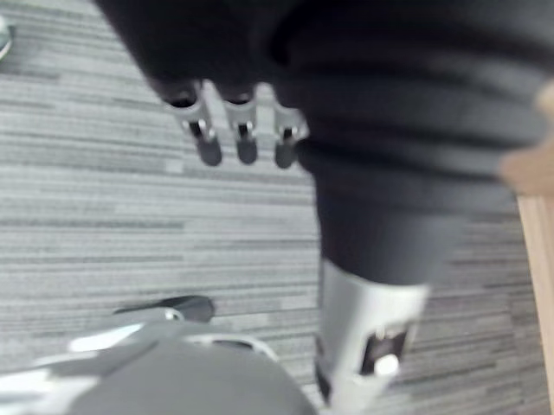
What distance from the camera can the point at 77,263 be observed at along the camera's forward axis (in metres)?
0.503

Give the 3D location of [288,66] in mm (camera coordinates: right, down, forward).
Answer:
(1, -29, 51)

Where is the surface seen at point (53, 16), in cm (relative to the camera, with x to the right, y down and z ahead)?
(-51.1, -43.9, 57.1)

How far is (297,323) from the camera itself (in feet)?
1.959

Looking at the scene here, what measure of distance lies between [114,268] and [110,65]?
0.450 meters

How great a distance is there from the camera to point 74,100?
1.818ft

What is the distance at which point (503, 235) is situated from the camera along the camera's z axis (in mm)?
828

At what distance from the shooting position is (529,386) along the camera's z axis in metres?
0.756

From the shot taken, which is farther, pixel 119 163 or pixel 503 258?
pixel 503 258

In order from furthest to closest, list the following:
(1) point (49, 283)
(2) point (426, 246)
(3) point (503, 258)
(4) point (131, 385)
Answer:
(3) point (503, 258)
(1) point (49, 283)
(4) point (131, 385)
(2) point (426, 246)

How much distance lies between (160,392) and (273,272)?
504 mm

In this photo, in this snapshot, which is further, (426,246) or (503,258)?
(503,258)

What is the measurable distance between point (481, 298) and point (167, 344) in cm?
91.4

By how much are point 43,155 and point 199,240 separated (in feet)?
1.136

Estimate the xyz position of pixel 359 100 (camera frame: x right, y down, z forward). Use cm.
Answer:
(1.3, -1.9, 4.5)

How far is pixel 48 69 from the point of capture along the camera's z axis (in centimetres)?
55.1

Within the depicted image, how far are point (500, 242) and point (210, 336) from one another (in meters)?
0.985

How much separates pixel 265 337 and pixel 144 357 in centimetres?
49.4

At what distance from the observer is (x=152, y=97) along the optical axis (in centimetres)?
60.0

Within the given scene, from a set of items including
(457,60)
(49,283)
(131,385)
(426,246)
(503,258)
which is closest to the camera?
(457,60)

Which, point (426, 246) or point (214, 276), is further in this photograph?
point (214, 276)

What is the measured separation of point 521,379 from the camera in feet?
2.467

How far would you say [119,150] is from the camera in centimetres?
56.1
